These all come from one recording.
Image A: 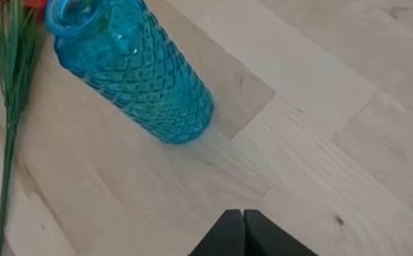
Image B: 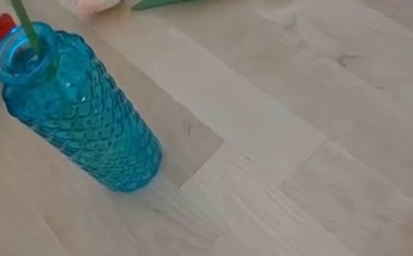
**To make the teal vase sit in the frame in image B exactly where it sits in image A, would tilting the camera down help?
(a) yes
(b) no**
a

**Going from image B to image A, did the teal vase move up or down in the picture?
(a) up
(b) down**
a

